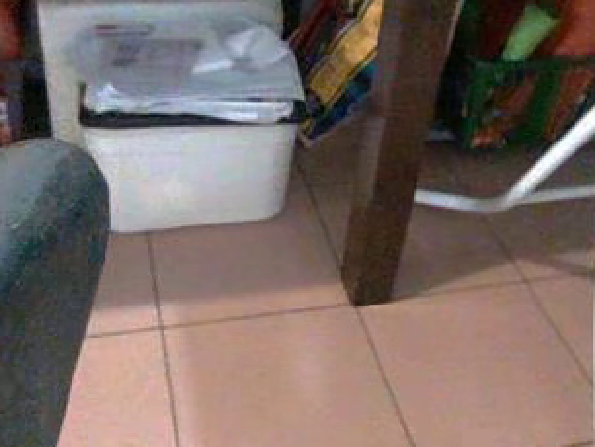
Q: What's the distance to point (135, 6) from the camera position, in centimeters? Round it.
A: 120 cm
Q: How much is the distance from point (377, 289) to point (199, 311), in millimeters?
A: 254 mm
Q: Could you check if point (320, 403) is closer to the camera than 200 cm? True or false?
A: True
